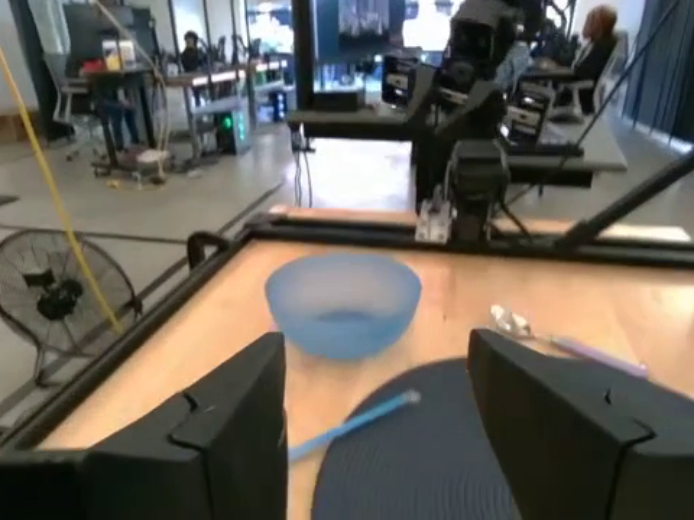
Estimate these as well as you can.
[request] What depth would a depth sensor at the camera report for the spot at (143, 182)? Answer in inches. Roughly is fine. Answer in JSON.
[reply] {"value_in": 169}
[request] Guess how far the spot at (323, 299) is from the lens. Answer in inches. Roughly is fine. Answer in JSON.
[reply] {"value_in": 23}
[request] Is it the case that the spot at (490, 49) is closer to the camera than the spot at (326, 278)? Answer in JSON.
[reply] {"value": true}
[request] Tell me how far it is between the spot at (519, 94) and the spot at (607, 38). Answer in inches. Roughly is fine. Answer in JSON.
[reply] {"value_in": 152}
